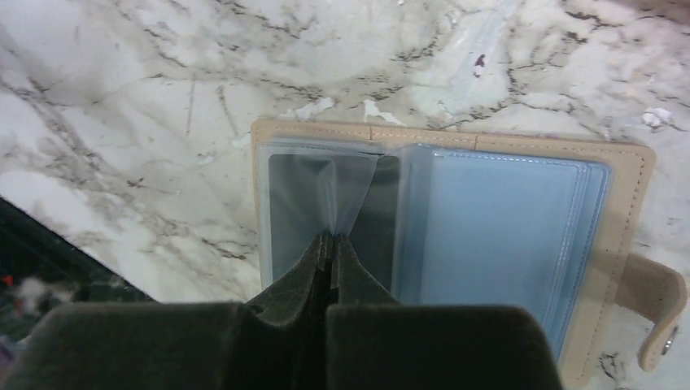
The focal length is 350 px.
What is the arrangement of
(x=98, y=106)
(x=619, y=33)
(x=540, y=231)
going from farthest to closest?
(x=98, y=106), (x=540, y=231), (x=619, y=33)

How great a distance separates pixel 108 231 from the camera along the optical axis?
0.766 ft

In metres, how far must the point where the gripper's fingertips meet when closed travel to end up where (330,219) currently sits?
0.010

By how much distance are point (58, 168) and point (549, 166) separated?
0.287 m

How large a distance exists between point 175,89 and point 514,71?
0.528 ft

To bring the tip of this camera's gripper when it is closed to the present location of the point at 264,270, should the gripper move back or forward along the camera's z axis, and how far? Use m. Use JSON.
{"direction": "forward", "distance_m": 0.039}

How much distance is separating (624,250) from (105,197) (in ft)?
0.908

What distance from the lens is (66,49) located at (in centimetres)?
20.1

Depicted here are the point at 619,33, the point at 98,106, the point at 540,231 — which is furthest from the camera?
the point at 98,106

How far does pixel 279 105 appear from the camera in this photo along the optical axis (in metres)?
0.165

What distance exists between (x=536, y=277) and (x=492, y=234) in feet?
0.083

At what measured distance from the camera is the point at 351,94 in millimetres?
152

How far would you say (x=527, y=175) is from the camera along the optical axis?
5.30 inches

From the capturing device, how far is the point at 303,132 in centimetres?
16.4

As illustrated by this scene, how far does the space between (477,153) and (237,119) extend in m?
0.114

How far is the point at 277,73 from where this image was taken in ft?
0.529

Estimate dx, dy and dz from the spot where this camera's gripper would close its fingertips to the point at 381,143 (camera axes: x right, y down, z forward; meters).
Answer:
(0.020, -0.042, 0.004)

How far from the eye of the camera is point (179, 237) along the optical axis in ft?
0.694

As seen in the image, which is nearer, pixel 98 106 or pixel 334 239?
pixel 334 239

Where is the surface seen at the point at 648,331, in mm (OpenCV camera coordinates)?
(119, 53, 138)

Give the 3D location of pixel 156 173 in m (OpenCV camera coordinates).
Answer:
(-0.110, -0.014, 0.203)

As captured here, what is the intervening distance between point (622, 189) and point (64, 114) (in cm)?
29.4

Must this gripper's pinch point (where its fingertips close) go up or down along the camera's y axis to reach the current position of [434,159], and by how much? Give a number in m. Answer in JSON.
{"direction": "up", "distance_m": 0.034}

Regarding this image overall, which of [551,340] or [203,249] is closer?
[551,340]

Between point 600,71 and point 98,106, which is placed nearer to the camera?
point 600,71

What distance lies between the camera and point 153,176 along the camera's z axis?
20.5 cm

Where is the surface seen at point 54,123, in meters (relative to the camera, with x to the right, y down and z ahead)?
(-0.187, -0.047, 0.222)
